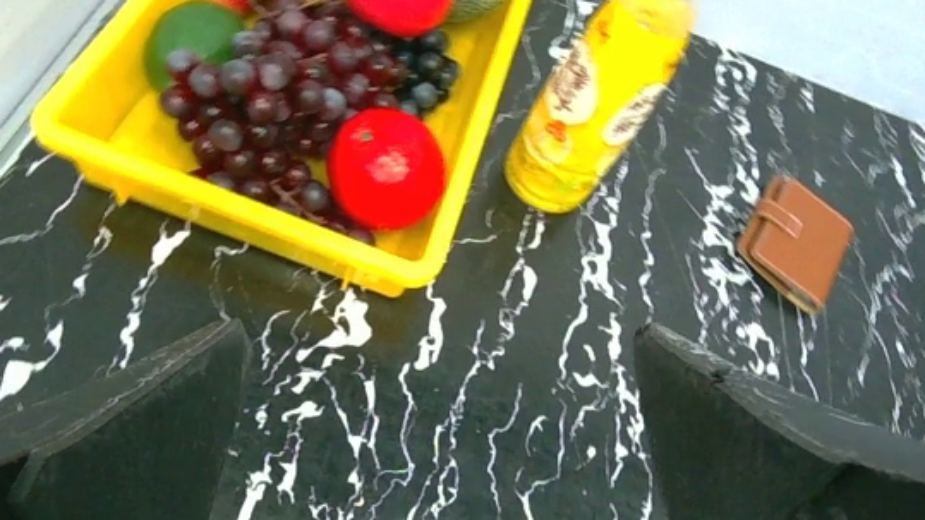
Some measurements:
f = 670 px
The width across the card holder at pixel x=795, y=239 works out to 8.4 cm.
